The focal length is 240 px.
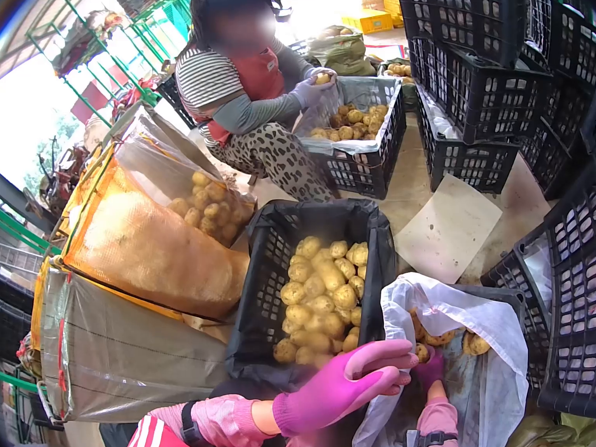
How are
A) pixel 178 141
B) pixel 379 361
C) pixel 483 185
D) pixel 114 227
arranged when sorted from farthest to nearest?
1. pixel 178 141
2. pixel 483 185
3. pixel 114 227
4. pixel 379 361

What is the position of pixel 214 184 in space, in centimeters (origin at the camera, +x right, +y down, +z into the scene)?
(-33.8, -16.3, 92.4)

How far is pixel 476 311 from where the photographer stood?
1.194ft

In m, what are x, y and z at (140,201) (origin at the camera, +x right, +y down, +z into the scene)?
(-0.364, -0.058, 0.466)

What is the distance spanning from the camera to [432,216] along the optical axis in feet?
2.57

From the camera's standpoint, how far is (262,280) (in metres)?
0.67

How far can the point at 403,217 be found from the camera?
32.70 inches

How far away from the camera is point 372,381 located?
18.8cm

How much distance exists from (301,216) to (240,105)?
15.23 inches

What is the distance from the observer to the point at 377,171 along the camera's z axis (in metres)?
0.79

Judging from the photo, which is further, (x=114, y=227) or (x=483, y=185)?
(x=483, y=185)

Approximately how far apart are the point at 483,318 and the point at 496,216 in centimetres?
54.2

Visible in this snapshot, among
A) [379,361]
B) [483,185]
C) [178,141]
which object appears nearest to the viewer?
[379,361]

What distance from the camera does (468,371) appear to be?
0.47 metres

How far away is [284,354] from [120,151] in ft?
2.58

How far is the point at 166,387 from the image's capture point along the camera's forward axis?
1.305ft

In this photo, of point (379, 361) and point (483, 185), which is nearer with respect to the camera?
point (379, 361)

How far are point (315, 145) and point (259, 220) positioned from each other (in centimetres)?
32.1

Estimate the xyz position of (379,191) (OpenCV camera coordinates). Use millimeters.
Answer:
(311, -128, 878)

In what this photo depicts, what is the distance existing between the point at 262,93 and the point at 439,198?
75.2cm

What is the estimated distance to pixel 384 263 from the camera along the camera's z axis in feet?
1.89

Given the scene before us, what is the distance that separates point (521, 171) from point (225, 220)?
1336mm
